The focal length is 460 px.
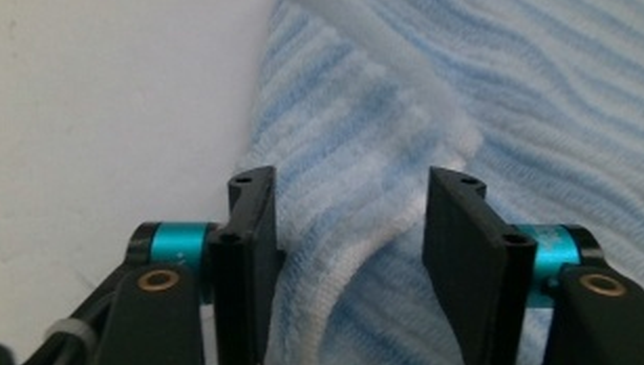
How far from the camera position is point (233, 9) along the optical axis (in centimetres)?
17.7

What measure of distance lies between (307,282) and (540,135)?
9.5 cm

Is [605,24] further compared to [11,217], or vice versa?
[605,24]

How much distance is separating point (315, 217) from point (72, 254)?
6.8cm

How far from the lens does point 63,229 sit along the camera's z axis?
4.86 inches

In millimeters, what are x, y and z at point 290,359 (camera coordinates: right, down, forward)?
(-6, 35, 89)

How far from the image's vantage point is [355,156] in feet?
0.398

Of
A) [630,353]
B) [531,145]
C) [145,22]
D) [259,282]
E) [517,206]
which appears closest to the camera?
[630,353]

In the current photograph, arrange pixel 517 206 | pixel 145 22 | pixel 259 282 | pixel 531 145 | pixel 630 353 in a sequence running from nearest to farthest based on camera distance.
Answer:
pixel 630 353
pixel 259 282
pixel 517 206
pixel 531 145
pixel 145 22

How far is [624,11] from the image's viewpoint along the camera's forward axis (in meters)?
0.189

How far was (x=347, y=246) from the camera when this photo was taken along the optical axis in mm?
100

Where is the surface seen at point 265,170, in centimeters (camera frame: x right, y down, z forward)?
(-1.2, -0.2, 9.6)

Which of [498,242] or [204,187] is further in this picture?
[204,187]

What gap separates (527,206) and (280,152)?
68 millimetres

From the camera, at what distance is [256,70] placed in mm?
160

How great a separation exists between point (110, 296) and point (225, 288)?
17mm

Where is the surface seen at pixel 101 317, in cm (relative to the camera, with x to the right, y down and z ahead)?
(-3.2, 1.9, 6.4)

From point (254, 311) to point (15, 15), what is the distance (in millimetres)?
165

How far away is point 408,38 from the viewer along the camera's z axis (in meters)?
0.169

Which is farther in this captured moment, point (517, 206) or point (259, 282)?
point (517, 206)

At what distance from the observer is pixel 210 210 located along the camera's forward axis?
5.08 inches

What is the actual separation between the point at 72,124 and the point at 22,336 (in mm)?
66

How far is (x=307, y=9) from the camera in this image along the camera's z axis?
16.3 cm
